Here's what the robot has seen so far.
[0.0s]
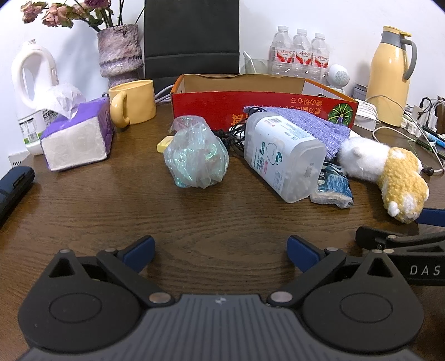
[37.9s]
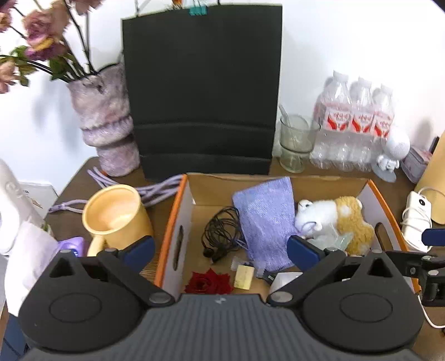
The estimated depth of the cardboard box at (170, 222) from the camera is 10.0 inches.
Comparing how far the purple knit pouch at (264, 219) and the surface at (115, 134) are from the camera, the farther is the surface at (115, 134).
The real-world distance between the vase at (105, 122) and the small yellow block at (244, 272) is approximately 14.0 inches.
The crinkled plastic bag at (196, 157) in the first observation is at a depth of 7.1 inches.
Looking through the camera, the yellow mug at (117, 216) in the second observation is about 12.5 inches away.
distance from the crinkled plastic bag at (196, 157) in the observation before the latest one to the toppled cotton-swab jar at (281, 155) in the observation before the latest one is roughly 2.9 inches
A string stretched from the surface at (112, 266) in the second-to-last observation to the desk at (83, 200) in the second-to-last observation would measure 6.6 inches.
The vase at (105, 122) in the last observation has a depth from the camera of 13.4 inches.
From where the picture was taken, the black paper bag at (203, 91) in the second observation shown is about 11.9 inches away.
